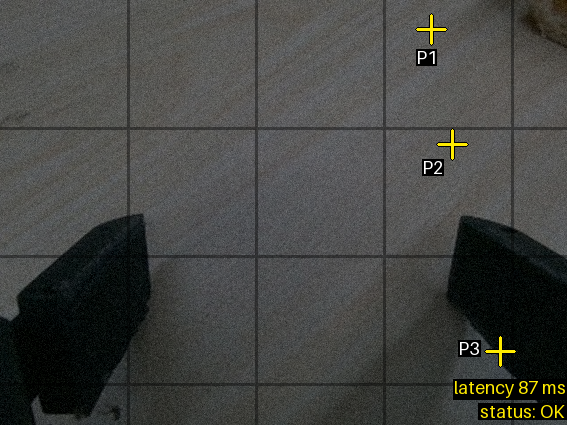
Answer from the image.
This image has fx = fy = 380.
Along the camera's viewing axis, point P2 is 13.4 centimetres out.
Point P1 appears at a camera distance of 16.2 centimetres.
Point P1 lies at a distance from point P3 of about 13.5 centimetres.
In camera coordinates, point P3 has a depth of 7.7 centimetres.
